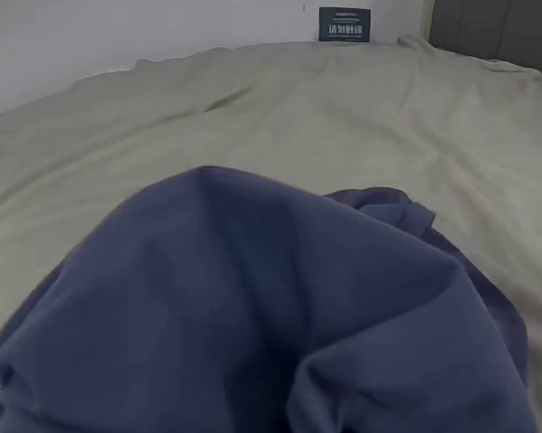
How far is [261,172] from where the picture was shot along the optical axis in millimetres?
290

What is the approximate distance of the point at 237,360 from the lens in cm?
10.9

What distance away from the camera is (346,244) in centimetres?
10.7

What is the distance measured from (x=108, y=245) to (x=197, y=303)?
0.04 m

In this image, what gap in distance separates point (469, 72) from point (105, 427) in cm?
77.5

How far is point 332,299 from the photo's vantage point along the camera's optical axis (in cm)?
10.4

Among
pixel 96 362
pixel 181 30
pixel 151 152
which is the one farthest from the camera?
pixel 181 30

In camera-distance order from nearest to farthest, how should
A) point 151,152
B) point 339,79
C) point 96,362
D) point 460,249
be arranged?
1. point 96,362
2. point 460,249
3. point 151,152
4. point 339,79

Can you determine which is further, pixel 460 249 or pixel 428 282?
pixel 460 249

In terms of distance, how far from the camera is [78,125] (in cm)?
44.1

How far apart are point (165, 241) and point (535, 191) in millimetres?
346

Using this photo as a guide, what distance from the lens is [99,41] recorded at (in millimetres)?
812

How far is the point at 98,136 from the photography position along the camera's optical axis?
0.39 m

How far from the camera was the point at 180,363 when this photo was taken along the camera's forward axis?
10.5cm

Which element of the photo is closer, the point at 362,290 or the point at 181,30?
the point at 362,290

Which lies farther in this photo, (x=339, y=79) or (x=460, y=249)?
(x=339, y=79)

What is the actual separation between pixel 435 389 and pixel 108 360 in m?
0.11

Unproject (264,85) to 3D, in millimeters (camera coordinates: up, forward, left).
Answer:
(195, 480, 14)

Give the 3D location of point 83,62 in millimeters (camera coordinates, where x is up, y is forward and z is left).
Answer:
(460, 824, 533)

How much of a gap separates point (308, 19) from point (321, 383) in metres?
1.09

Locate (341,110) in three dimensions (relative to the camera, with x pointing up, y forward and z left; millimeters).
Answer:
(133, 399, -83)

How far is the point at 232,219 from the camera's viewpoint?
12.0 cm

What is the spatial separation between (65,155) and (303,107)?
0.955ft
